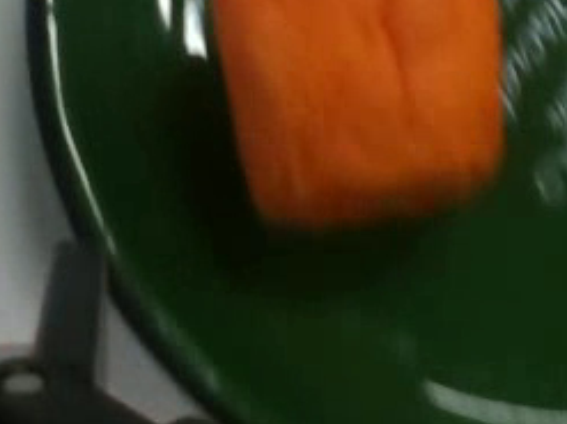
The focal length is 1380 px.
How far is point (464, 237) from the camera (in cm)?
29.9
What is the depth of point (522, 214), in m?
0.299
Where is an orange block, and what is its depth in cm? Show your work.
Location: (356, 35)
Endpoints: (231, 99), (502, 50)
Size in pixels = sqrt((502 - 231)^2 + (99 - 50)^2) = 275 px
Real size: about 5.3 cm
Distance = focal length * real size / size in pixels = 1380 * 5.3 / 275 = 26.6 cm
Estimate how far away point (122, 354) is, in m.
0.300
